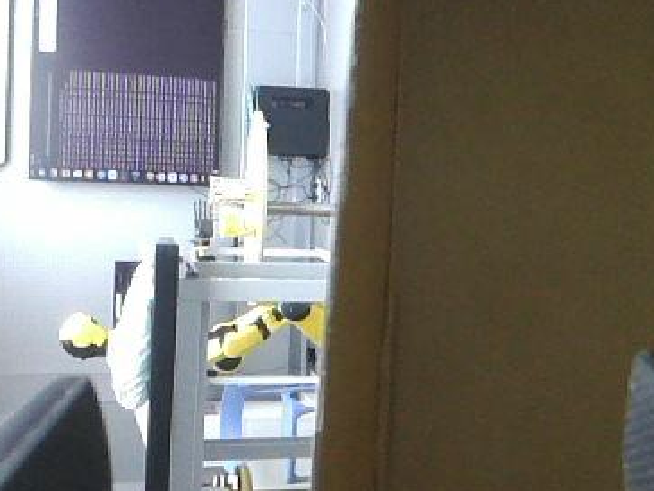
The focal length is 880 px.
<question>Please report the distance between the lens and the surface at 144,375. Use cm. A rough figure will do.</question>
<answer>180</answer>
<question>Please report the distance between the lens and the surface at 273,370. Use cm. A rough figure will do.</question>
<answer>564</answer>
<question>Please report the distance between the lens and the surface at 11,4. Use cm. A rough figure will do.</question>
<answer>539</answer>
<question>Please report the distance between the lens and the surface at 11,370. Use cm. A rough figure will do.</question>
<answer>558</answer>
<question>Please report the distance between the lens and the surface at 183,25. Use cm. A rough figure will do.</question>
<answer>555</answer>
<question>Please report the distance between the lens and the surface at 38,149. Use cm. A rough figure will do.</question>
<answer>549</answer>
